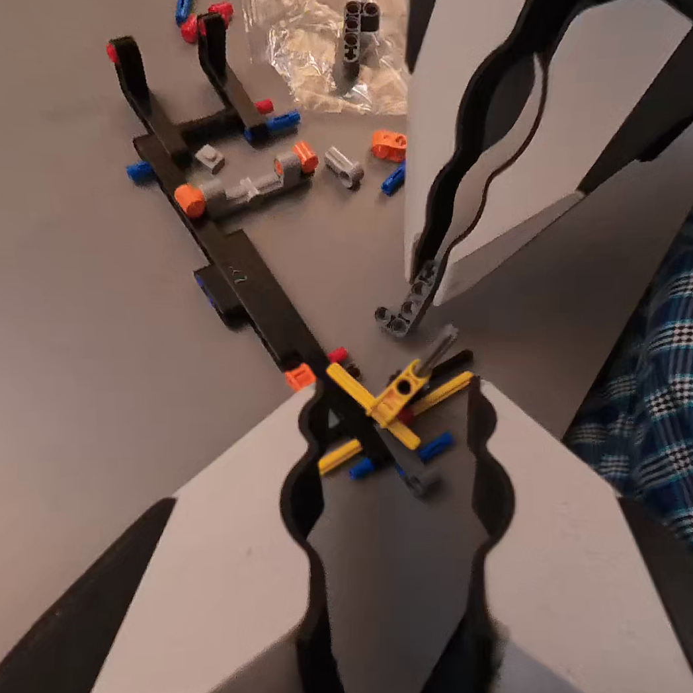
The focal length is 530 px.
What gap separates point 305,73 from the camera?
0.844 ft

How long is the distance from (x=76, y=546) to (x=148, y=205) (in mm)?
125

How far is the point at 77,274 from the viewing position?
203 millimetres

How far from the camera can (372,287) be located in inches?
8.72

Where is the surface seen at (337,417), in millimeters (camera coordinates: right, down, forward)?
(-3, 28, 193)

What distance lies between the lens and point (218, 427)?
188mm

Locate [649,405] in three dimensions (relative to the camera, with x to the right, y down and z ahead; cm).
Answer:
(10.3, 2.1, 17.2)

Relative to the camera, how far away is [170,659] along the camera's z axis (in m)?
0.063

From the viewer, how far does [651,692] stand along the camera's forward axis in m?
0.053

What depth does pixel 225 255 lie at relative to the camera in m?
0.207

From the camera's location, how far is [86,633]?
6.8cm

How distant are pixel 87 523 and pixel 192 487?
3.74 inches

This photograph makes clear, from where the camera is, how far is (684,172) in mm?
282

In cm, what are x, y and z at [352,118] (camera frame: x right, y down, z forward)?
(0.5, -9.5, 25.4)
